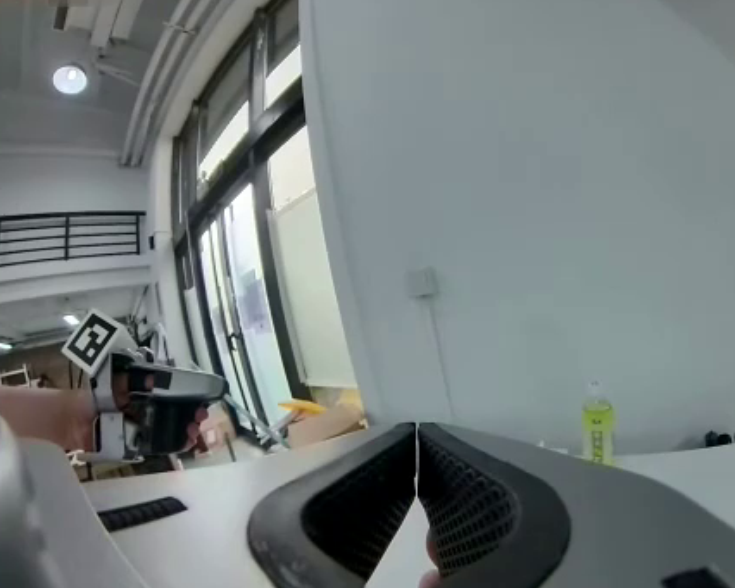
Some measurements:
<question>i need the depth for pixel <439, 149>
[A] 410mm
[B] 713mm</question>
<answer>B</answer>
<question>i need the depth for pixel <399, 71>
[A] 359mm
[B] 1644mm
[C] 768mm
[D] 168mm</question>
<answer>C</answer>
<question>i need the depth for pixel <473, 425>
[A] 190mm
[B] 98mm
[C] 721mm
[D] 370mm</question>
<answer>C</answer>
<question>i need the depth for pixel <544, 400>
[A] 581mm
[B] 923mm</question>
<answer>A</answer>
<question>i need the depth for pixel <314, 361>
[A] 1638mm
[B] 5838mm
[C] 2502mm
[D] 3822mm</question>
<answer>A</answer>
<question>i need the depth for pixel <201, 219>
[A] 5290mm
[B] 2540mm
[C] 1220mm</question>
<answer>B</answer>
